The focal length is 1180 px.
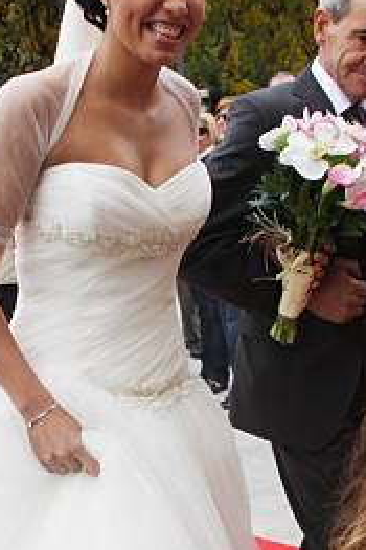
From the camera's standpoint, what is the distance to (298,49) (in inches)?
674

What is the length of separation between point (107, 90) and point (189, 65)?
57.5ft

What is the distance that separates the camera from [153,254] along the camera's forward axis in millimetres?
2518

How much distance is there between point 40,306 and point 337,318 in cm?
69

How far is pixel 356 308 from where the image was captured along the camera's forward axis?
2.73 m

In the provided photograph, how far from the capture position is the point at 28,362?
2.51 metres

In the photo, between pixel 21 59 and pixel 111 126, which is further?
pixel 21 59

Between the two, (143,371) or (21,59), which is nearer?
(143,371)

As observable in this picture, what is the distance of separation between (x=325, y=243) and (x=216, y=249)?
12.9 inches

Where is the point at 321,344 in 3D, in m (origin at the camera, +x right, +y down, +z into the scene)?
(0.33, 0.17, 2.83)

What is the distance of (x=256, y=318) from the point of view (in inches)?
115

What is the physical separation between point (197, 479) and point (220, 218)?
2.13 feet

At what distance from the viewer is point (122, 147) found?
8.23ft

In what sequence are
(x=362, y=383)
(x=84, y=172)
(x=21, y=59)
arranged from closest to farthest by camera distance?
1. (x=84, y=172)
2. (x=362, y=383)
3. (x=21, y=59)

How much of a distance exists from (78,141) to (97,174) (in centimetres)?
9

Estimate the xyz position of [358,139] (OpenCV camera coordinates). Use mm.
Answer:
(374, -286, 2551)

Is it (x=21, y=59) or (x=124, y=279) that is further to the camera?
(x=21, y=59)

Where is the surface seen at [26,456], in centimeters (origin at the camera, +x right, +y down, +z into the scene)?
(-34, 39, 250)

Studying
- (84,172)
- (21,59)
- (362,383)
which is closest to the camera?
(84,172)

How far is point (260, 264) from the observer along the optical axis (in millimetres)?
2833

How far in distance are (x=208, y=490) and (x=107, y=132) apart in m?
0.81

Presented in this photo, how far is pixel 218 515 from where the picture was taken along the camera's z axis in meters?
2.63

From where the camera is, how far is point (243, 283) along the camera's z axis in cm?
284
